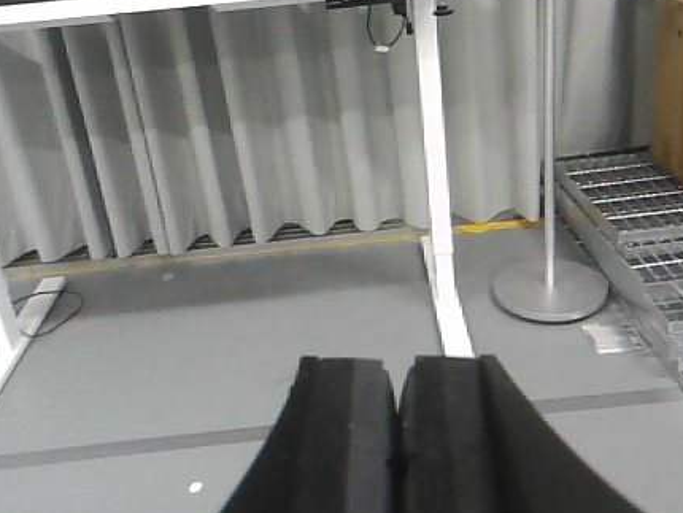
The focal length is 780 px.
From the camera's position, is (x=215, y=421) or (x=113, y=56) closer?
(x=215, y=421)

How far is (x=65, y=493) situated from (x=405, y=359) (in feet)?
2.31

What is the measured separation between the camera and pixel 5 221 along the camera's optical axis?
2317 mm

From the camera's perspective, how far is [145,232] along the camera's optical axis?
7.602 ft

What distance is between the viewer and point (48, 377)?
1.86m

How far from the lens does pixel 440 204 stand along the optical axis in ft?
5.74

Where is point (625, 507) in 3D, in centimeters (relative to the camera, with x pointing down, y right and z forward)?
(2.6, 3.0, 8.3)

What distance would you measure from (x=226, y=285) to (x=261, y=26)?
691 mm

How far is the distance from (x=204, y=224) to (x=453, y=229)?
2.371 feet

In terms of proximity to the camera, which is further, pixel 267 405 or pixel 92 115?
pixel 92 115

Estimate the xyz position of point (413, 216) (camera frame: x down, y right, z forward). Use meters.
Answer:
(-0.115, 0.209, 2.255)

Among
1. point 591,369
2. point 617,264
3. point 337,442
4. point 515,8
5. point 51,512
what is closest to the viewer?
point 337,442

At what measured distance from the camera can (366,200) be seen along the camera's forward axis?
2234 mm

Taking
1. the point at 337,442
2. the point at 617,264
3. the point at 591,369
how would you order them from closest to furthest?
the point at 337,442, the point at 591,369, the point at 617,264

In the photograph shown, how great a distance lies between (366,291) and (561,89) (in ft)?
2.78

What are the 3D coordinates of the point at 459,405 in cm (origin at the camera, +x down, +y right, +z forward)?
(2.0, 1.6, 10.7)

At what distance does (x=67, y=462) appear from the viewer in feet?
5.23

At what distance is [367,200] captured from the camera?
7.330 feet

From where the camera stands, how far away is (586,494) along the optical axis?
85 millimetres

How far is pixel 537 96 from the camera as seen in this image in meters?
2.11

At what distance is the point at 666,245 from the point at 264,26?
3.713 ft

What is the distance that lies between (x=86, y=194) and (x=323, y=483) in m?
2.23

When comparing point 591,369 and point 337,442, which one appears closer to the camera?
point 337,442
